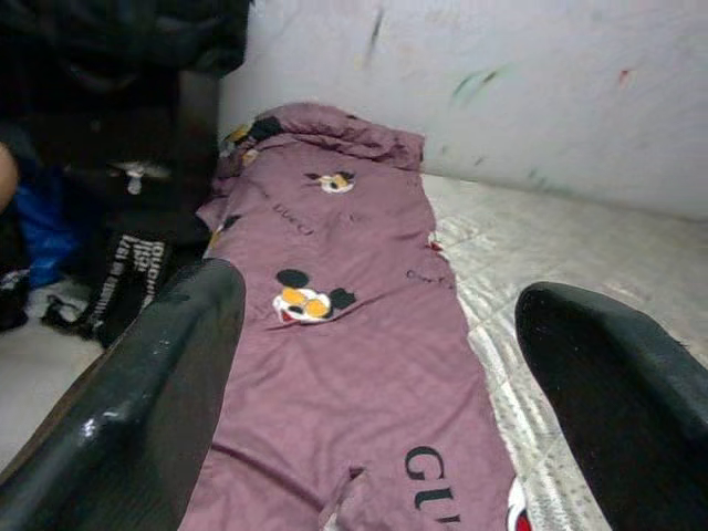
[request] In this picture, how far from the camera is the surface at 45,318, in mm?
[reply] I'd say 1104mm.
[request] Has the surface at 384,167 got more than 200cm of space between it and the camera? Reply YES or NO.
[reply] NO.
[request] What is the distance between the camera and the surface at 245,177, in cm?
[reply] Approximately 111.5cm.
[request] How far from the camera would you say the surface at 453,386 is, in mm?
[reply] I'd estimate 599mm.
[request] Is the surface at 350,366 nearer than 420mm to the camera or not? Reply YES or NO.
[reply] NO.
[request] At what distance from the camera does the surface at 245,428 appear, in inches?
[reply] Roughly 19.3in from the viewpoint.
